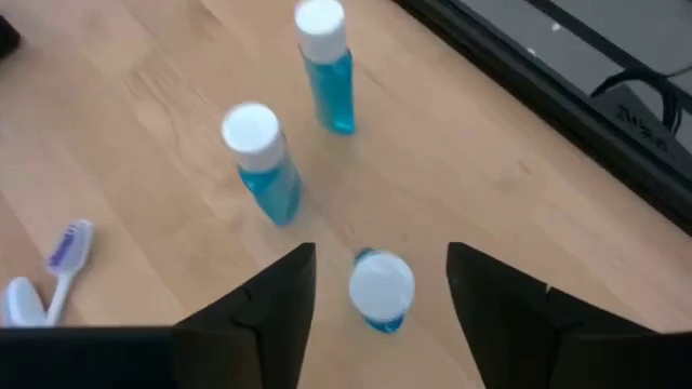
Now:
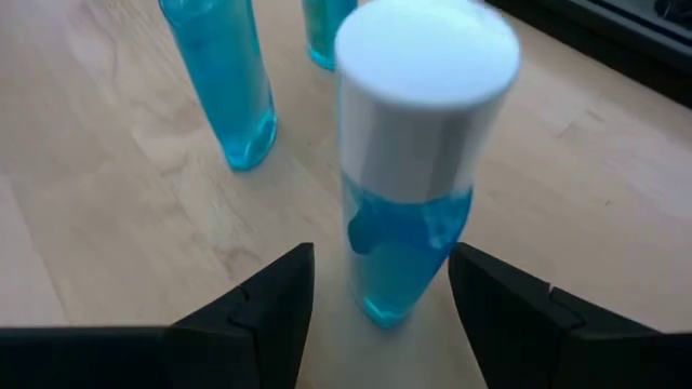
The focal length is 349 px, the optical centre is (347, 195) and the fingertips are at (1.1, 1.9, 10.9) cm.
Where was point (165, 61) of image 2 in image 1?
[211, 129]
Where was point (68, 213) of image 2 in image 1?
[176, 259]
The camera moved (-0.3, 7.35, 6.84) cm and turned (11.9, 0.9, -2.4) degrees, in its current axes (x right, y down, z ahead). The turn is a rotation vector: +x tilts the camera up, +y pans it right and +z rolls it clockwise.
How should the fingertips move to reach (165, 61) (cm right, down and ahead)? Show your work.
Same point in image 1: (211, 129)
Lens distortion: small
Without the rotation = (211, 129) rotated by (-11.9, -0.9, 2.4) degrees = (209, 196)
Shift in y = 196 - 61 = 135 px
Pixels from centre = 196 - 195 = 1 px
Depth = (focal length * move down - pixels from centre * move ahead) / shift = (349 * 7.35 - 1 * 6.84) / 135 = (2565.15 - 6.84) / 135 = 2558.31 / 135 = 19.0 cm
Right of the camera = (x - centre x) * depth / focal length = (165 - 347) * 19.0 / 349 = -9.9 cm
Down from the camera = (y - centre y) * depth / focal length = (61 - 195) * 19.0 / 349 = -7.3 cm
From the fingertips = (right, down, depth) - fingertips = (-9.9, -7.3, 19.0) - (1.1, 1.9, 10.9) = (-11.0, -9.2, 8.1) cm
Would the fingertips close on that exact spot? no
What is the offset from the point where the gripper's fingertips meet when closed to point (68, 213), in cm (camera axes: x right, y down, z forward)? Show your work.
Same point in image 1: (176, 259)
Lens distortion: small
Without the rotation = (176, 259) rotated by (-11.9, -0.9, 2.4) degrees = (154, 331)
Shift in y = 331 - 213 = 118 px
Pixels from centre = 331 - 195 = 136 px
Depth = (focal length * move down - pixels from centre * move ahead) / shift = (349 * 7.35 - 136 * 6.84) / 118 = (2565.15 - 930.24) / 118 = 1634.91 / 118 = 13.9 cm
Right of the camera: about -11.3 cm
Down from the camera: about 0.7 cm
From the fingertips = (right, down, depth) - fingertips = (-11.3, 0.7, 13.9) - (1.1, 1.9, 10.9) = (-12.4, -1.2, 3.0) cm
Would the fingertips close on that exact spot? no
